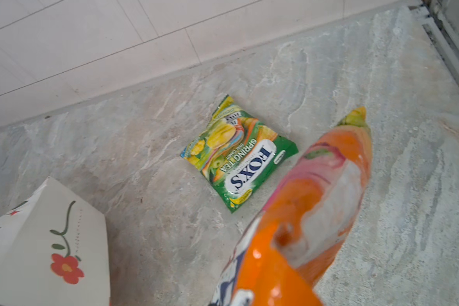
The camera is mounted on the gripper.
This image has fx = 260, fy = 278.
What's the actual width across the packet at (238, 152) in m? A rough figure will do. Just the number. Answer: 0.12
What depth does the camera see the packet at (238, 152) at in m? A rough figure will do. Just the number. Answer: 0.42
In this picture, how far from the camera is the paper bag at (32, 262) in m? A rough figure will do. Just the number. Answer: 0.26
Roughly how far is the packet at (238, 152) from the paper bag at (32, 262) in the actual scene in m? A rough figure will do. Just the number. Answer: 0.29
